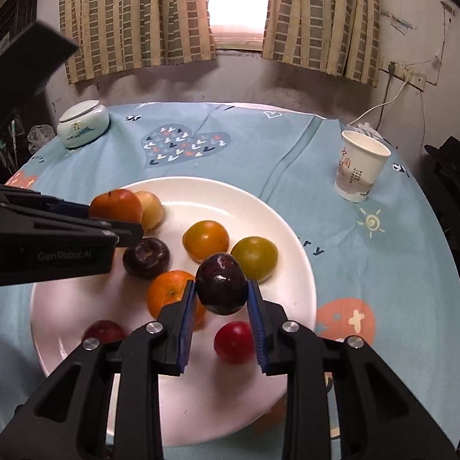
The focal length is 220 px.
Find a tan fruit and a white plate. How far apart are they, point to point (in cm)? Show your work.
Tan fruit: pixel (152, 216), depth: about 21.3 cm
White plate: pixel (217, 398), depth: about 12.3 cm
Offset in the image plane: about 15.2 cm
Depth offset = 21.3 - 12.3 = 9.0 cm
Straight-line distance = sqrt(offset in the image plane^2 + depth offset^2) = sqrt(15.2^2 + 9.0^2) = 17.7 cm
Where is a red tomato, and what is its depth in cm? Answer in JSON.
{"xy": [233, 340], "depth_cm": 13.2}
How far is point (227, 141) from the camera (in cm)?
35.6
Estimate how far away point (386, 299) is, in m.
0.17
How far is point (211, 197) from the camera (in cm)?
23.6
